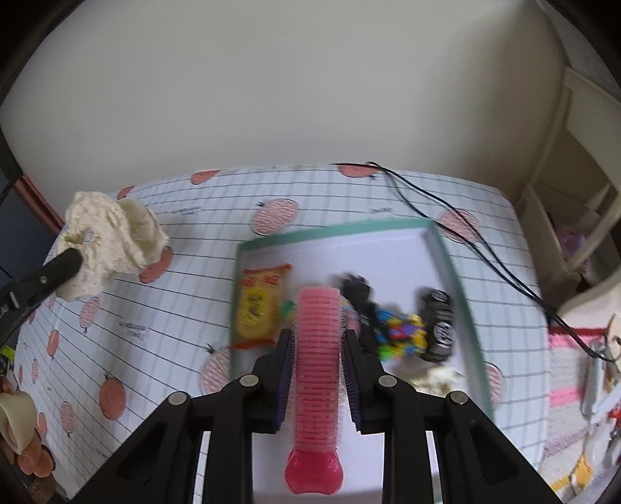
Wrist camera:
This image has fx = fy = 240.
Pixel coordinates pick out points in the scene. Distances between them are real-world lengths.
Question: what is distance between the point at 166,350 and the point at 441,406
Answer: 28.4 cm

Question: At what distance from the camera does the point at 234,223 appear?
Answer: 32.3 cm

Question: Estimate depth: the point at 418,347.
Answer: 18.1 cm

